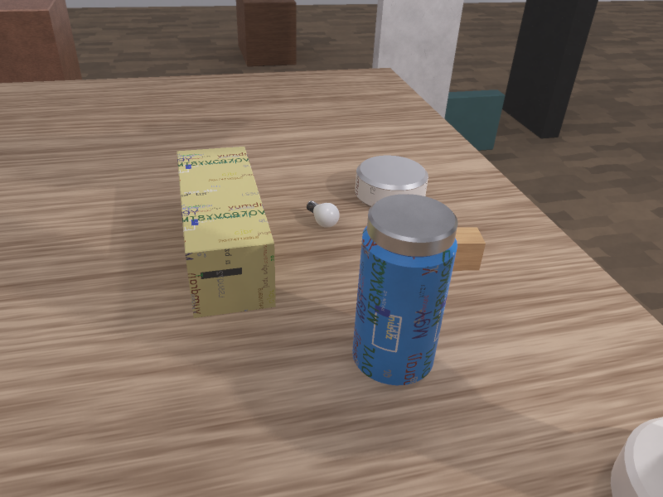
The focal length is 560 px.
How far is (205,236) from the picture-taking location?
0.471 metres

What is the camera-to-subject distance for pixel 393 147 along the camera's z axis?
0.798m

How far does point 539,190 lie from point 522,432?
6.308 ft

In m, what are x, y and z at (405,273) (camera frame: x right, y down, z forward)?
(0.049, 0.017, 0.370)

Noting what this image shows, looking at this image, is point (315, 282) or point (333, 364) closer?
point (333, 364)

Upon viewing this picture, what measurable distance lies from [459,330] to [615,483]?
0.550ft

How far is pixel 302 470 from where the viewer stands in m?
0.375

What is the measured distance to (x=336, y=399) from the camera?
42.5 cm

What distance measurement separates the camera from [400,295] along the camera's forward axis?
381 millimetres

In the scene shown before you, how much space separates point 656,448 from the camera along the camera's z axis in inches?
14.15

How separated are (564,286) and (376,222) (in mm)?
273

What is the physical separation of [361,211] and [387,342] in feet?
0.878

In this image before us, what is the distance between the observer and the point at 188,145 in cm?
77.7

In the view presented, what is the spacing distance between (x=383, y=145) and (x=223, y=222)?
0.376 m

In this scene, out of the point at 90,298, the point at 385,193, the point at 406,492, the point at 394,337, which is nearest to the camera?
the point at 406,492

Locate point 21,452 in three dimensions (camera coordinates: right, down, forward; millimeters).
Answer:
(-208, 137, 378)

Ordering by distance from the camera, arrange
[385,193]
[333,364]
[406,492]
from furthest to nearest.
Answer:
[385,193] > [333,364] > [406,492]

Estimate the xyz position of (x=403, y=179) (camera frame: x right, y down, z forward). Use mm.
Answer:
(82, -79, 646)

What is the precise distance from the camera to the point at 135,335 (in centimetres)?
47.2

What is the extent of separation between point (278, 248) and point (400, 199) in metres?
0.215

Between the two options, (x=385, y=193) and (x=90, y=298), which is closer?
(x=90, y=298)

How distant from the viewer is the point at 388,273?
0.375 metres
